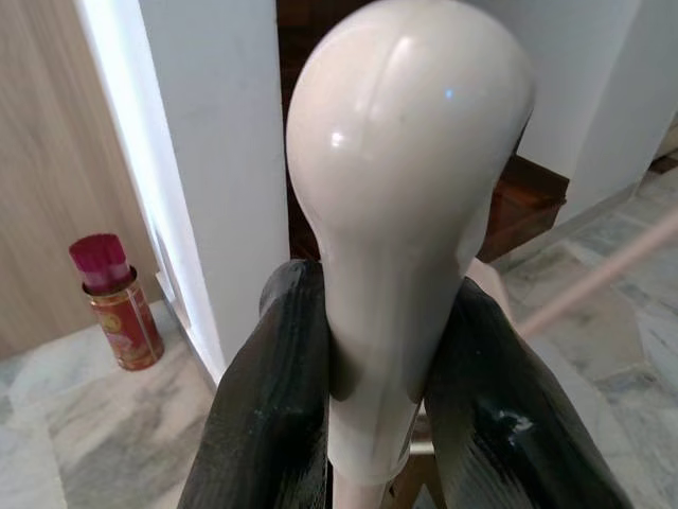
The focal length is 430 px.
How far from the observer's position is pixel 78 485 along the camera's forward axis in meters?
0.789

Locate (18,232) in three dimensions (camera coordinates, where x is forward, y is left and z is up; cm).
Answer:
(87.7, 65.7, 3.9)

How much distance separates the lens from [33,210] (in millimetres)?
872

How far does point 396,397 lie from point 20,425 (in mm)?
1079

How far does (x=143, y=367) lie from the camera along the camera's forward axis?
97.4 cm

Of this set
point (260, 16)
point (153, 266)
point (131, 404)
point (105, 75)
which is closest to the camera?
point (260, 16)

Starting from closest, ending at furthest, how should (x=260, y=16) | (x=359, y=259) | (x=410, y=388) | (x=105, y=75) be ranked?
(x=359, y=259), (x=410, y=388), (x=260, y=16), (x=105, y=75)

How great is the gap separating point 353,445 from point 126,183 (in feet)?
3.249

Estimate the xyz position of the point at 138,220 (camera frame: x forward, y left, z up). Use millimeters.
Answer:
(1003, 473, 74)

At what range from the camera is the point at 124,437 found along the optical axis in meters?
0.855

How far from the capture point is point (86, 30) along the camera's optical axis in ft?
2.450

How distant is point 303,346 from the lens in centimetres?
6.4

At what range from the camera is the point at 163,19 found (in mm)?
443

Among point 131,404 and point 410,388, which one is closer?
point 410,388

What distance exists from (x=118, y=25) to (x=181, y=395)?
2.341 ft

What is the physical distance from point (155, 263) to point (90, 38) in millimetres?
525

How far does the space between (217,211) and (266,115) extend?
0.147 m

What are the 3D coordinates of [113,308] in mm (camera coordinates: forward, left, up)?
(860, 454, -112)

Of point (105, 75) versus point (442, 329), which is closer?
point (442, 329)

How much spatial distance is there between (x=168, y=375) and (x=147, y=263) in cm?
29.1

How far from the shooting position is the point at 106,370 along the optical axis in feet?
3.198

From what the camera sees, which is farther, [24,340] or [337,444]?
[24,340]

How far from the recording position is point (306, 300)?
7.3 cm
